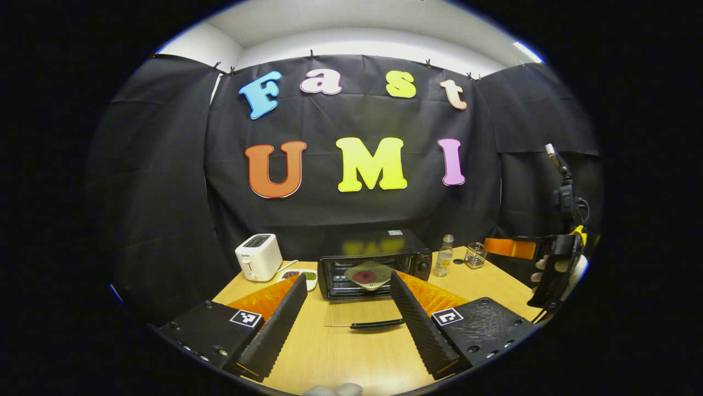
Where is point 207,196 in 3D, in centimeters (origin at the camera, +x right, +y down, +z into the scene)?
(-69.2, -3.2, 64.9)

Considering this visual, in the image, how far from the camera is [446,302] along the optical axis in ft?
0.263

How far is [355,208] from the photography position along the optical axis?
2.576 ft

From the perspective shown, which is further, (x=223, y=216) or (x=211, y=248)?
(x=223, y=216)

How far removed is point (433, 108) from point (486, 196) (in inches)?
25.46

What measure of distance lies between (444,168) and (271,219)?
894 mm

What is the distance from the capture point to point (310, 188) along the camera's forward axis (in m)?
0.765

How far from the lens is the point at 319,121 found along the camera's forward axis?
29.18 inches

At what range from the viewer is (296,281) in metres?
0.127

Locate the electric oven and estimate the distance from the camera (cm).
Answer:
(375,258), 42.9 cm

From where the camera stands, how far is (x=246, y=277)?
1.706 ft

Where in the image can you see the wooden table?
(351, 352)

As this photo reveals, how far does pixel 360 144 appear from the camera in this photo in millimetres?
768

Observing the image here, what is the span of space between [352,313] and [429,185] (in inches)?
27.83

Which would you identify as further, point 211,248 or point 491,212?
point 491,212

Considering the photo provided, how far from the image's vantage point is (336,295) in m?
0.457

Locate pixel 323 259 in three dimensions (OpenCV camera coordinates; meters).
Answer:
(-0.067, 0.169, 0.429)

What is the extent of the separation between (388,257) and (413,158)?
0.582 meters
